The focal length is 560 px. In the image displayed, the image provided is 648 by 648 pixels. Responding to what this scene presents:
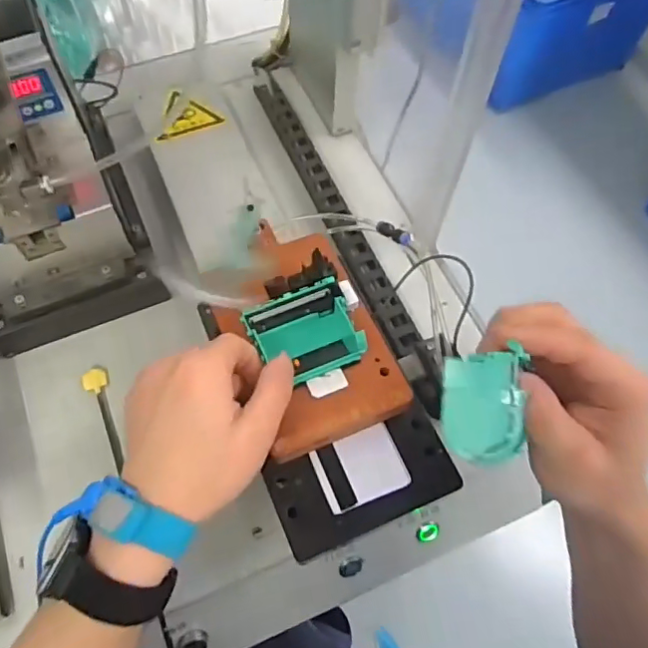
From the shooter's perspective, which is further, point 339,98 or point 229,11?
point 229,11

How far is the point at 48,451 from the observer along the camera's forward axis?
1.441 feet

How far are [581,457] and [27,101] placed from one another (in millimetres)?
426

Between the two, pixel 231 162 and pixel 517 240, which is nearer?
pixel 231 162

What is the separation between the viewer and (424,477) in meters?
0.365

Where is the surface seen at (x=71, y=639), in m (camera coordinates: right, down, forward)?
(-0.137, 0.170, 0.296)

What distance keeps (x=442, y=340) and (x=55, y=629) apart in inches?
11.85

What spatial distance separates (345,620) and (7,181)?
1.043 m

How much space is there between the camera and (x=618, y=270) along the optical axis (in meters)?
1.806

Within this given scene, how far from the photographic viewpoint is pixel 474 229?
2103 mm

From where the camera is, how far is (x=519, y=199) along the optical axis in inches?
77.30

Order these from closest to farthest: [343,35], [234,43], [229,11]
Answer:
[343,35], [234,43], [229,11]

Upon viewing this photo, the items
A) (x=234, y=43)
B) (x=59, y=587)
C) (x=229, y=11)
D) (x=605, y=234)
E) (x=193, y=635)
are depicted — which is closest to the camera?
(x=59, y=587)

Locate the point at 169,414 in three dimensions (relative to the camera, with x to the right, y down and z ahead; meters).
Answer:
(-0.083, 0.049, 0.298)

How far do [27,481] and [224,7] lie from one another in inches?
38.77

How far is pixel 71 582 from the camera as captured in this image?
28.2 cm

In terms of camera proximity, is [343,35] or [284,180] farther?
[284,180]

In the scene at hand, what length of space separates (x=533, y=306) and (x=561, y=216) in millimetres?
1752

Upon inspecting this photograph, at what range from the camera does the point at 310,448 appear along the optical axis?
359 mm

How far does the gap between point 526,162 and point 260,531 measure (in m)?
1.772

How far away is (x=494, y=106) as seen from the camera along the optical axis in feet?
6.171

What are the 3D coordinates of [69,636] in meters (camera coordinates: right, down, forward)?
(-0.137, 0.169, 0.295)

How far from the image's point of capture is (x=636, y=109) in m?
1.851
